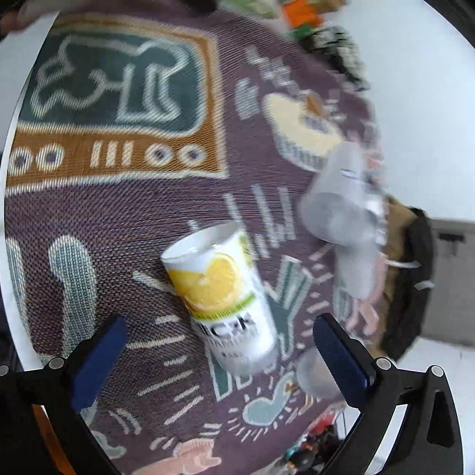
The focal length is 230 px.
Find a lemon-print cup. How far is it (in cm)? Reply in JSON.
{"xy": [212, 273], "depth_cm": 14.4}
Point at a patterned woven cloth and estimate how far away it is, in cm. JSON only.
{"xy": [162, 122], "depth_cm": 16.8}
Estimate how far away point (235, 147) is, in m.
0.213
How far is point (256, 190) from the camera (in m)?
0.233
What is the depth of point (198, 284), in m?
0.147
